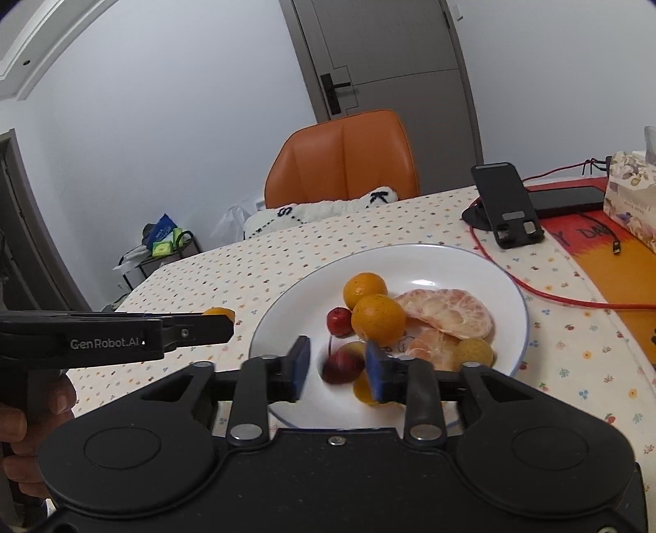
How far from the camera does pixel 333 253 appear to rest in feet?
1.353

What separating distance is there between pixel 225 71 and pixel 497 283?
1.803m

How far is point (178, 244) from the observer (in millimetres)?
1721

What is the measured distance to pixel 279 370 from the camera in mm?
99

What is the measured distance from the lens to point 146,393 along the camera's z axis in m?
0.067

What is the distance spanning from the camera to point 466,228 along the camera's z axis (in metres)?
0.369

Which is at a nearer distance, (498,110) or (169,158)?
(498,110)

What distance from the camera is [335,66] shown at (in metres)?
1.364

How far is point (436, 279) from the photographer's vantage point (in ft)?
0.864

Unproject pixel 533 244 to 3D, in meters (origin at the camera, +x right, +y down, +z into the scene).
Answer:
(0.221, -0.030, 0.294)

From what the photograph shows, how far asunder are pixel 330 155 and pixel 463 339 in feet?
2.445

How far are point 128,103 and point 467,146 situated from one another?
2157mm

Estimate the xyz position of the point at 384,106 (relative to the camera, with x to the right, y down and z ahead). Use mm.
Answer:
(254, -887, 1471)

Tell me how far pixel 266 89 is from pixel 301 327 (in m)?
1.622

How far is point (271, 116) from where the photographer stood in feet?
5.018

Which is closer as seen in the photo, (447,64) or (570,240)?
(570,240)

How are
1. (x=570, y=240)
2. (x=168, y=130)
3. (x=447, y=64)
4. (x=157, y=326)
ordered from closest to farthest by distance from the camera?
(x=157, y=326)
(x=570, y=240)
(x=447, y=64)
(x=168, y=130)

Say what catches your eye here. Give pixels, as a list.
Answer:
- blurred dark red fruit [342, 365]
